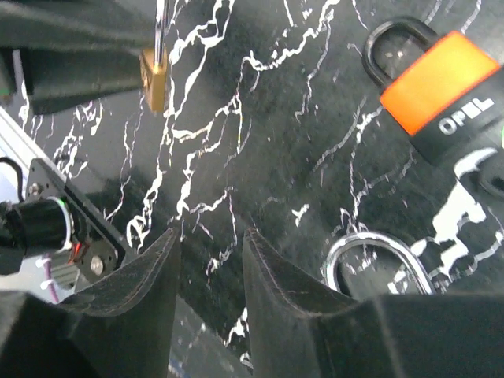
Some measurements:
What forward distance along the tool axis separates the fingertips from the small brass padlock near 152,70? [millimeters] 78 millimeters.
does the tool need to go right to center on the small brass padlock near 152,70 No.
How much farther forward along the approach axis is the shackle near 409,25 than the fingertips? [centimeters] 8.7 centimeters.
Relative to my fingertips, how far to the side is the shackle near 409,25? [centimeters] 10.6 centimeters to the right.
